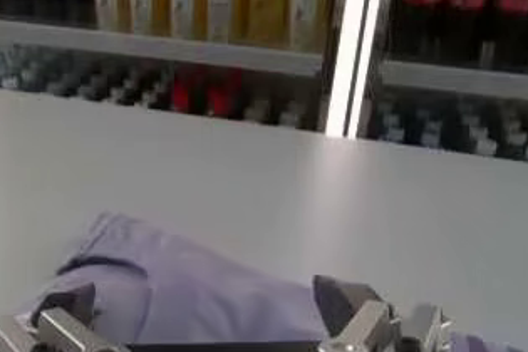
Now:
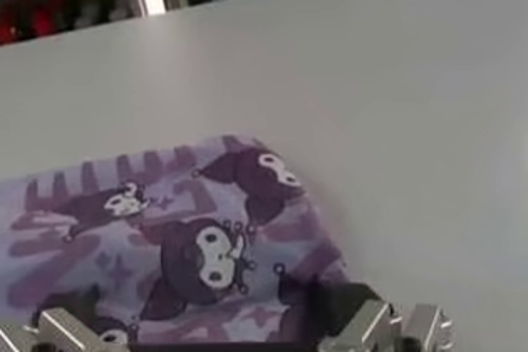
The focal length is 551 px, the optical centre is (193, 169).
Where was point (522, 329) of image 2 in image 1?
out of view
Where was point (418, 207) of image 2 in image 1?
out of view
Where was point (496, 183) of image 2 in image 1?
out of view
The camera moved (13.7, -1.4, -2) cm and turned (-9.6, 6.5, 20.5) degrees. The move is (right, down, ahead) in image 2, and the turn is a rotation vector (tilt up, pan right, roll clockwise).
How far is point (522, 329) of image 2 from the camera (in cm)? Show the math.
Match in image 1: out of view, so can't triangulate
Depth ~ 18.8 cm
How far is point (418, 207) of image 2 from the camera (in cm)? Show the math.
Match in image 1: out of view, so can't triangulate
Depth ~ 24.1 cm
